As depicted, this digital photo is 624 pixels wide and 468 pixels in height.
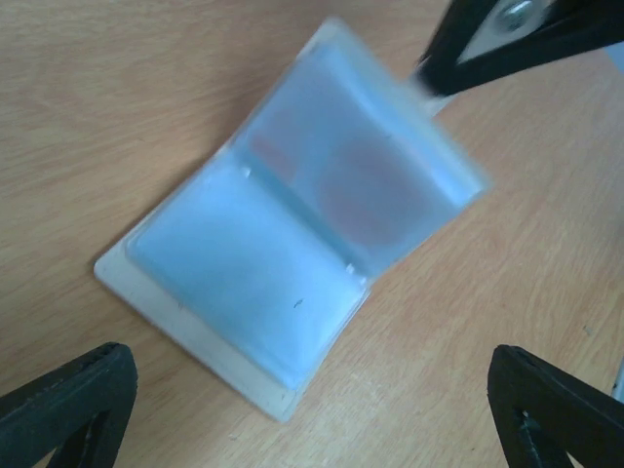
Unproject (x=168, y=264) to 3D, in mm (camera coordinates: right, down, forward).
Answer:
(-59, 14, 161)

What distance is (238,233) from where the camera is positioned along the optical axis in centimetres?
17.2

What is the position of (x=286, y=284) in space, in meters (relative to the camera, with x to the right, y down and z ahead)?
(-0.011, 0.025, 0.179)

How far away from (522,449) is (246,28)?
9.73 inches

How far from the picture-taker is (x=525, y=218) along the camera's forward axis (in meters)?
0.30

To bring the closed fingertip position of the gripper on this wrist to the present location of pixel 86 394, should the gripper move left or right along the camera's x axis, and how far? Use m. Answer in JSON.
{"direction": "left", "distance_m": 0.045}

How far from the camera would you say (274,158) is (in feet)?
0.59

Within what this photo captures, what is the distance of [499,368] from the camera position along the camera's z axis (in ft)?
0.29

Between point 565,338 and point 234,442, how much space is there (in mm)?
248

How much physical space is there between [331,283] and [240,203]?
60mm

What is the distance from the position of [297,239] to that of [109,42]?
0.14 meters

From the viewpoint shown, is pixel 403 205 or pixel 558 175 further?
pixel 558 175

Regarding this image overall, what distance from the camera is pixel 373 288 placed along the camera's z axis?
21.0 cm

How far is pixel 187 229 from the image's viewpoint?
6.45 inches

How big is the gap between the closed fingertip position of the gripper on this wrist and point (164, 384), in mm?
85

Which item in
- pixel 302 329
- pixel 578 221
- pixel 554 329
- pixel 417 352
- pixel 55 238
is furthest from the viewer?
pixel 578 221

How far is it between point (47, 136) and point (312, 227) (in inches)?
4.91

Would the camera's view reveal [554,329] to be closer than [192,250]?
No

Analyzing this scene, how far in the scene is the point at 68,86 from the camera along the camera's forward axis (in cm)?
17.4

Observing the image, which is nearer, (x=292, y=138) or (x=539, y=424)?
(x=539, y=424)

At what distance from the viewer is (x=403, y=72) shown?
0.29m

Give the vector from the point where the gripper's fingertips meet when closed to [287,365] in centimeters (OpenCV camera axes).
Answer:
(-1.1, 2.8, 8.0)

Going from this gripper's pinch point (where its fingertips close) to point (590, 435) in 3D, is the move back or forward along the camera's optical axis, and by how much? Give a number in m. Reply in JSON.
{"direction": "back", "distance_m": 0.035}

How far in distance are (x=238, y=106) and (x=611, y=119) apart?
1.563ft

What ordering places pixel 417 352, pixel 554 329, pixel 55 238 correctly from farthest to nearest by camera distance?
pixel 554 329 → pixel 417 352 → pixel 55 238

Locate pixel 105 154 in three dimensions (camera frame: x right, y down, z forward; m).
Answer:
(-0.092, -0.035, 0.171)

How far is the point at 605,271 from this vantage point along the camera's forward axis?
33.3cm
